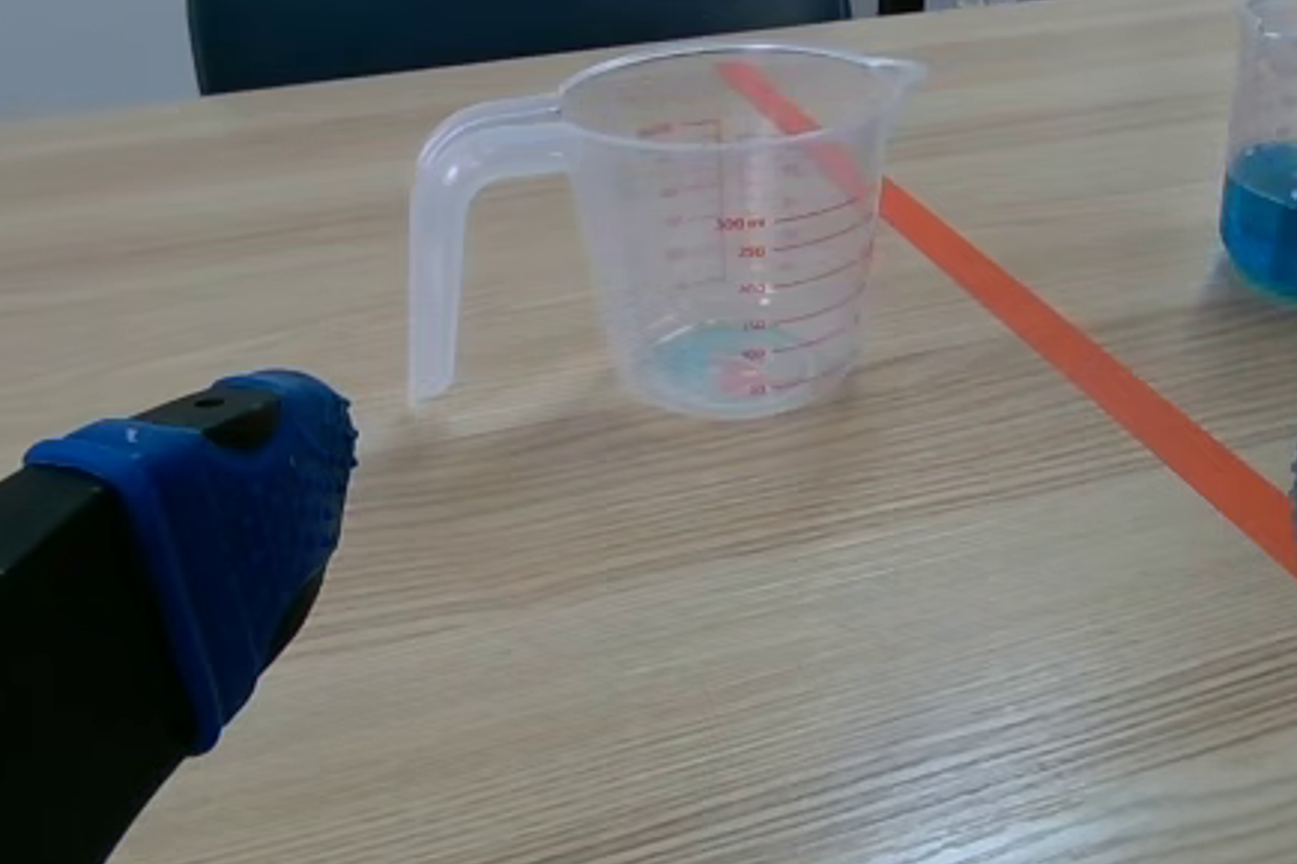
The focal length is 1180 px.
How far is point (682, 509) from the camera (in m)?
0.30
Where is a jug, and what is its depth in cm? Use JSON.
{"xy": [724, 162], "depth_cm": 27.5}
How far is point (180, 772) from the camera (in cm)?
23.1
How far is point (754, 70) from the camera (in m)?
0.35
